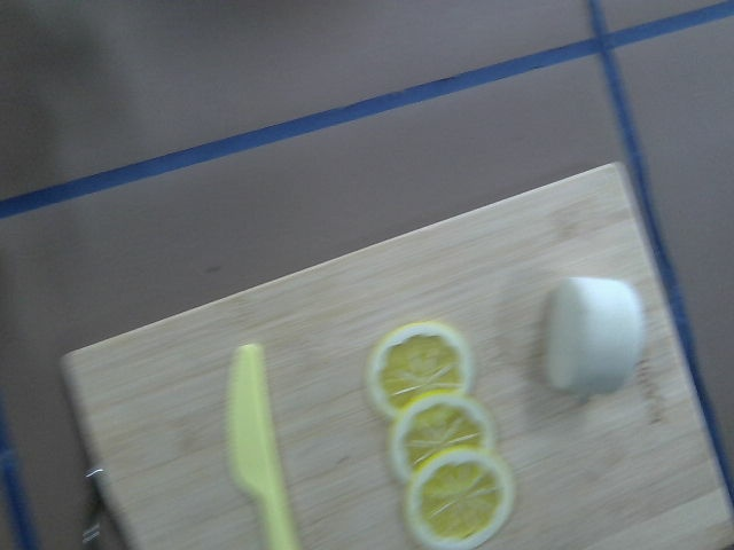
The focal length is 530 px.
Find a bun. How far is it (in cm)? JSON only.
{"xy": [593, 334], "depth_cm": 27.2}
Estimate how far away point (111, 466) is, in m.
0.29
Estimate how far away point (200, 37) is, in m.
0.32
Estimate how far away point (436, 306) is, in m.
0.31
